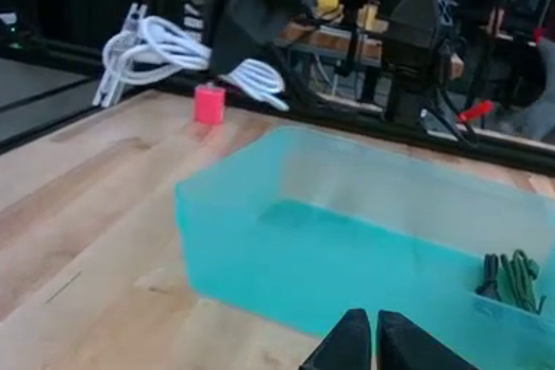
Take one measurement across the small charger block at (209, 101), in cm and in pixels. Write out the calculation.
Actual size: about 4.6 cm
Edge pixels: (209, 84), (209, 124)
Apparent size = 124 - 84 = 40 px
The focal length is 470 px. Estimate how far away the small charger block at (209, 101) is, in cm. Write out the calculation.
Depth = focal length * actual size / apparent size = 470 * 4.6 / 40 = 54.0 cm
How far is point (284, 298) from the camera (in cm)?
28.2
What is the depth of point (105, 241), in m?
0.333
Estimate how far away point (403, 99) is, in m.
0.647
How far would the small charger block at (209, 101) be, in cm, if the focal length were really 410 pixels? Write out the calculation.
Depth = focal length * actual size / apparent size = 410 * 4.6 / 40 = 47.1 cm
